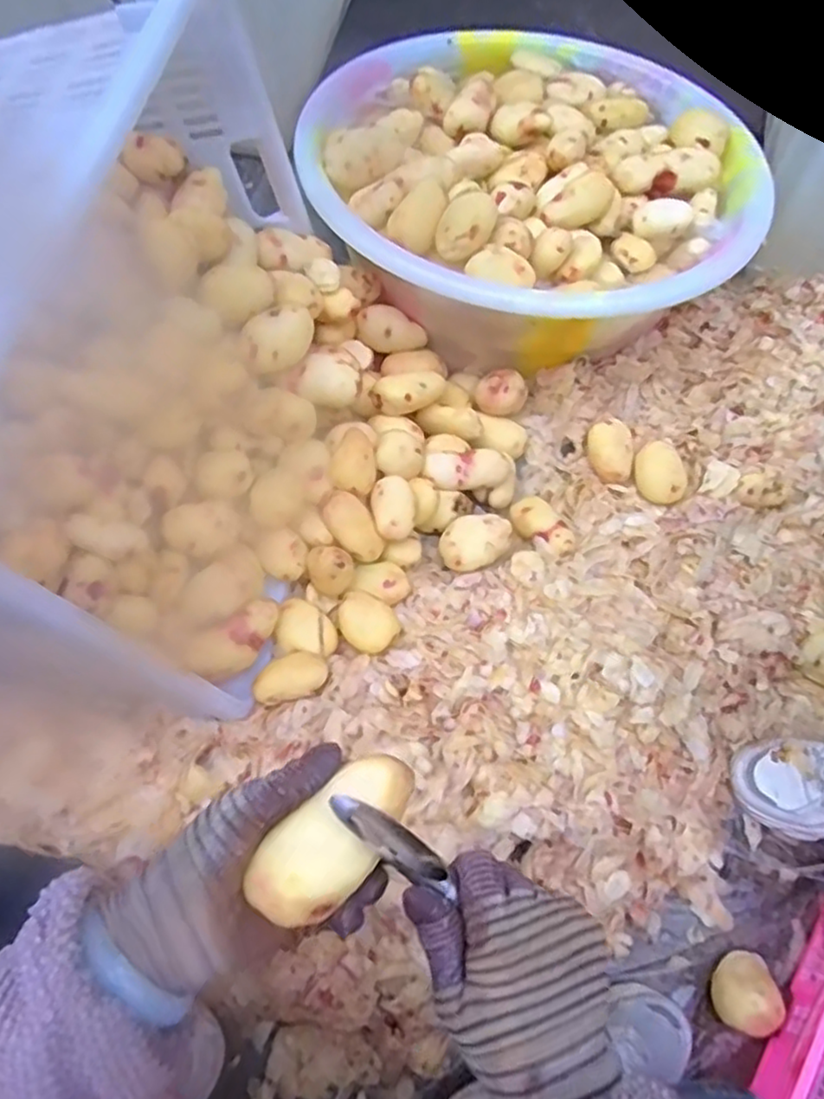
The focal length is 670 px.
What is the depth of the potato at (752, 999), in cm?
64.4
